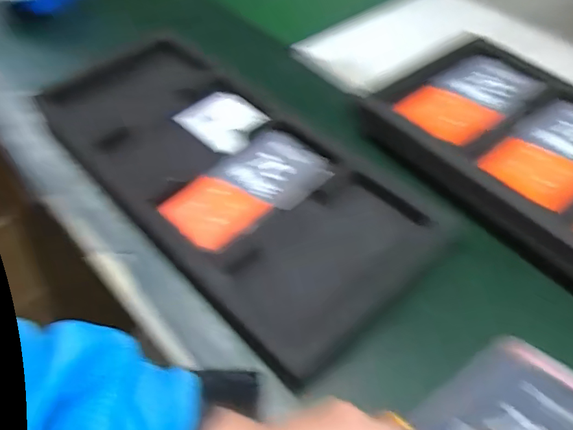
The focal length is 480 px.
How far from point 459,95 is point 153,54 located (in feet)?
1.307

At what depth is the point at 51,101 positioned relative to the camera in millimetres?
590

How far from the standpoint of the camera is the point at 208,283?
0.440 metres

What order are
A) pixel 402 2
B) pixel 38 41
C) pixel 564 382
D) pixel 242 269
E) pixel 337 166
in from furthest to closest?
pixel 38 41 > pixel 402 2 > pixel 337 166 > pixel 242 269 > pixel 564 382

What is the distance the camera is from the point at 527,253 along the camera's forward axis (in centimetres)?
45.8

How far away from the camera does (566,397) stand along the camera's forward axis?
0.793 feet

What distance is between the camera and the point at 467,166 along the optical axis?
48.4cm

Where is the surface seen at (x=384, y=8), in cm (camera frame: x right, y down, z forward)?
(14.6, -31.0, 72.7)

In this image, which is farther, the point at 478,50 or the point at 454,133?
the point at 478,50

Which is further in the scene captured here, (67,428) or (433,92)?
(433,92)

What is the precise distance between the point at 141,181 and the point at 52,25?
1.562 ft

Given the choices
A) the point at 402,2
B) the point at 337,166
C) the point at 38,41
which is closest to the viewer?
the point at 337,166

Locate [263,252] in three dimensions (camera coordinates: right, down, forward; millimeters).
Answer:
(-22, 36, 462)

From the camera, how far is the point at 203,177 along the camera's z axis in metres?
0.522

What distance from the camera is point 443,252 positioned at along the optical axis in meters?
0.445

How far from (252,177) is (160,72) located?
0.725 ft

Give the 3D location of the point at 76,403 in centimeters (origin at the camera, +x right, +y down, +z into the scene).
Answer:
(-13.6, 12.2, 31.3)

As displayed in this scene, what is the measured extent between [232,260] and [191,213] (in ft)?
0.244

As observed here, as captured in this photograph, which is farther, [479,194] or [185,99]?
[185,99]

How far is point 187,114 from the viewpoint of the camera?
0.595 meters

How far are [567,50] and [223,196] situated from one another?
517 mm

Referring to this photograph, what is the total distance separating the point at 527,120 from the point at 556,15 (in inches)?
15.22

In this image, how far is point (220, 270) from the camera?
1.455 ft
